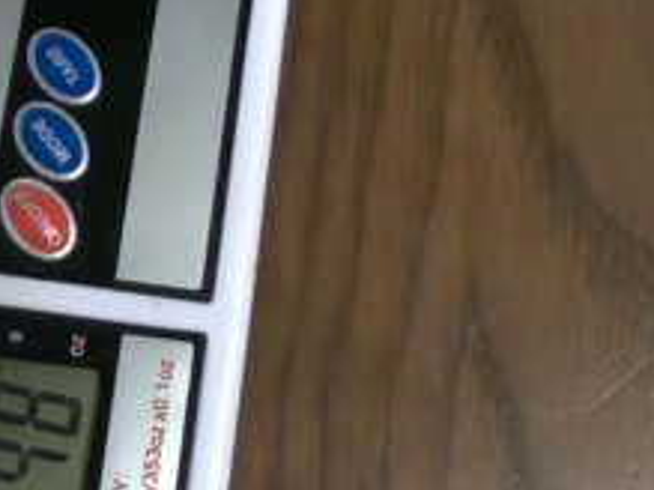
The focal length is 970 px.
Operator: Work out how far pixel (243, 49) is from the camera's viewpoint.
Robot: Roughly 18.1 centimeters.
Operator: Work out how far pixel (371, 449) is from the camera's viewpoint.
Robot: Roughly 17.4 centimeters.
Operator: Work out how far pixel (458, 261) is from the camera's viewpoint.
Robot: Roughly 18.6 centimeters.
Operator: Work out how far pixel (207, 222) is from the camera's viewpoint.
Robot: Roughly 16.9 centimeters.
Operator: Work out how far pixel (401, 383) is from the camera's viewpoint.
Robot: Roughly 17.8 centimeters.
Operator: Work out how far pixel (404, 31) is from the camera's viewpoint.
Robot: Roughly 20.1 centimeters.
